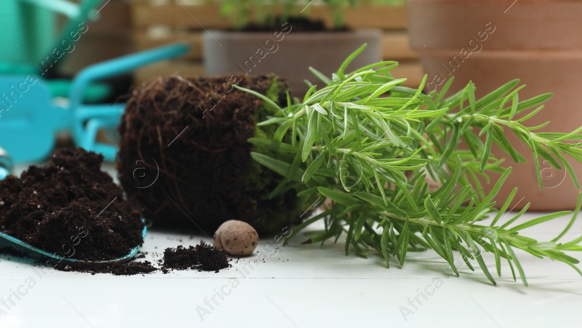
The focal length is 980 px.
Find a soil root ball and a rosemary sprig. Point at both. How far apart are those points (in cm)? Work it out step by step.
Soil root ball: pixel (202, 153), depth ≈ 57.7 cm
Rosemary sprig: pixel (398, 158), depth ≈ 55.0 cm
Gap across the image ≈ 11.1 cm
Depth gap = 57.7 - 55.0 = 2.7 cm
Distance = √(gap across the image² + depth gap²) = √(11.1² + 2.7²) = 11.4 cm
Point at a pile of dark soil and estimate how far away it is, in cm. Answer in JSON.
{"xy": [62, 207], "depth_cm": 54.6}
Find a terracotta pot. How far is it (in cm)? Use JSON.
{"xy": [539, 61], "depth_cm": 60.8}
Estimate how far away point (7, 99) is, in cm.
77.7
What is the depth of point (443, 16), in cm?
62.0
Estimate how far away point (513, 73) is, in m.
0.612
